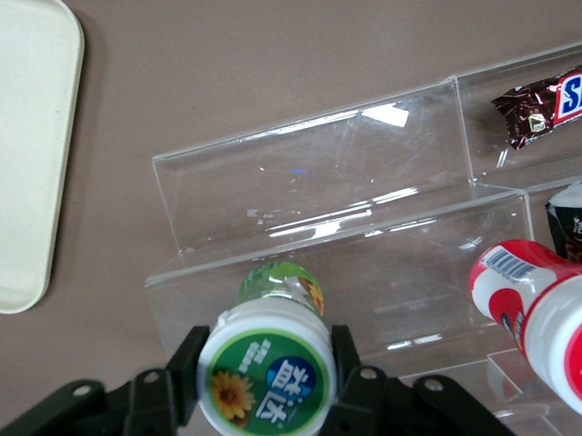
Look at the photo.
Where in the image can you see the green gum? 269,365
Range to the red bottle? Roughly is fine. Judging by eye, the red bottle is 0.14 m from the camera.
